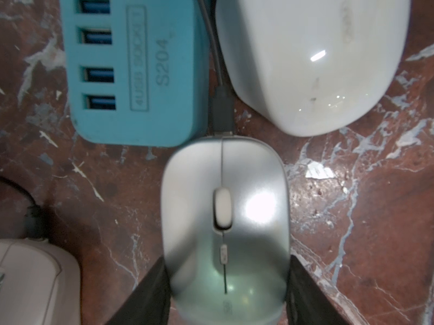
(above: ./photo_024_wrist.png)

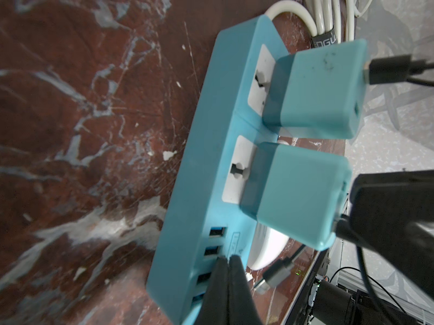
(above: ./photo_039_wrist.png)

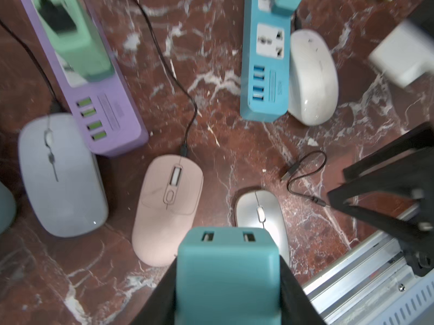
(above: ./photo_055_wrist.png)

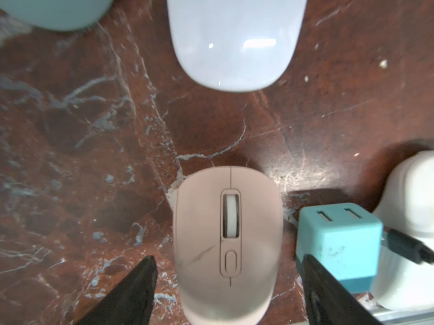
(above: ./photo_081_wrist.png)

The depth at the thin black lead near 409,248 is 90 millimetres.
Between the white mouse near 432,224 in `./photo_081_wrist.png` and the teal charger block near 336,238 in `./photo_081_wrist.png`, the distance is 54 millimetres.
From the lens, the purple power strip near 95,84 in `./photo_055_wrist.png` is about 177 millimetres away.
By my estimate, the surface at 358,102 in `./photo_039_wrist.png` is 81 millimetres from the camera.
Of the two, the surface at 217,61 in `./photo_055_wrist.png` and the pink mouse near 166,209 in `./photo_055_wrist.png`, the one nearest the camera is the pink mouse near 166,209 in `./photo_055_wrist.png`.
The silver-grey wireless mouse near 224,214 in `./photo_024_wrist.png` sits 75 millimetres from the camera.
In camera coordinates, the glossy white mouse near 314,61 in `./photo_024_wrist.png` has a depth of 61 millimetres.
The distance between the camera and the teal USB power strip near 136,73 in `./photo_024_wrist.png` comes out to 70 millimetres.
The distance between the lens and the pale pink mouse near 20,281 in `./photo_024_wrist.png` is 104 millimetres.
